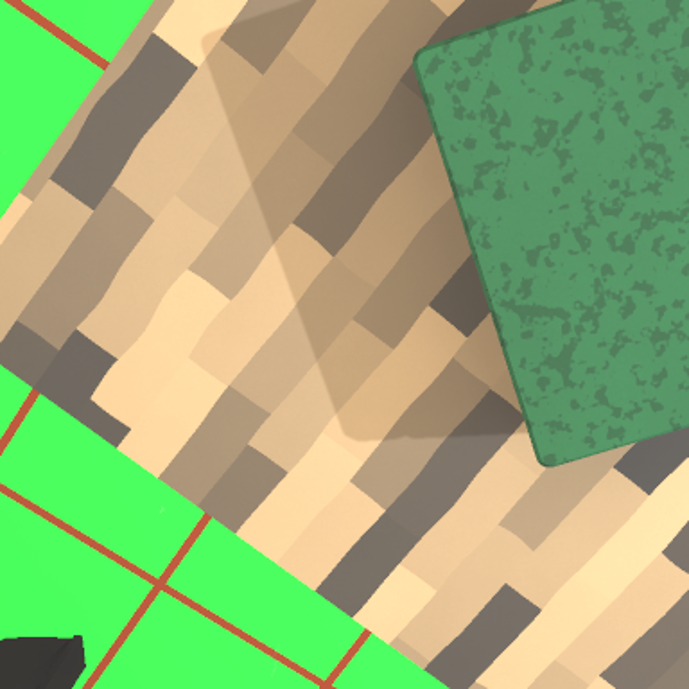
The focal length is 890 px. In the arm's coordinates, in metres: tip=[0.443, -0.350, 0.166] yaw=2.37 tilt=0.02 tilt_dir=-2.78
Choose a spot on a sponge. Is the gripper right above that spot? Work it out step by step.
Sponge: pixel (612, 218)
Where the gripper would land: (485, 358)
Offset right in the picture ~ 0.025 m
Offset up in the picture ~ 0.039 m
Picture right, in the arm's axes = (cos(yaw), sin(yaw)) = (cos(2.37), sin(2.37)) = (-0.717, 0.697)
Picture up, in the arm's axes = (-sin(yaw), cos(yaw)) = (-0.697, -0.717)
Move = offset right * picture right + offset up * picture up = 0.025 * (-0.717, 0.697) + 0.039 * (-0.697, -0.717) = (-0.045, -0.011) m
Goal = tip + move = (0.443, -0.350) + (-0.045, -0.011) = (0.398, -0.361) m
Length of the move = sqrt((-0.045)**2 + (-0.011)**2) = 0.046 m
Lined up (within 0.02 m)? 0.046 >= 0.02, so no
